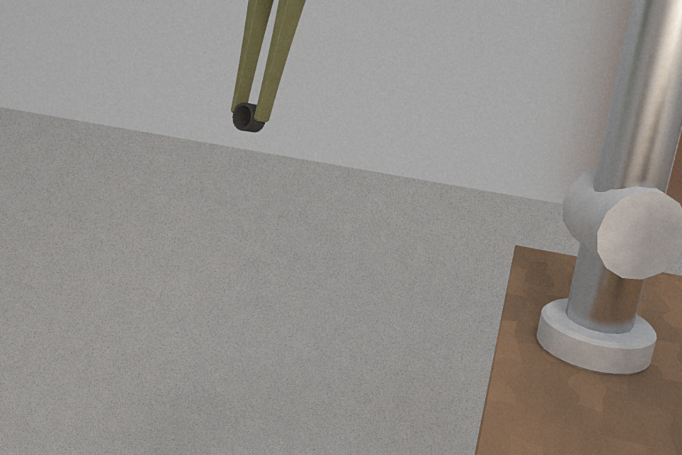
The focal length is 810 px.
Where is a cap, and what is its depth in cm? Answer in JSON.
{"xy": [246, 118], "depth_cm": 74.6}
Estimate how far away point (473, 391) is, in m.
2.481
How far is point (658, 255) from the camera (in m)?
0.761
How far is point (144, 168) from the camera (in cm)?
448.4
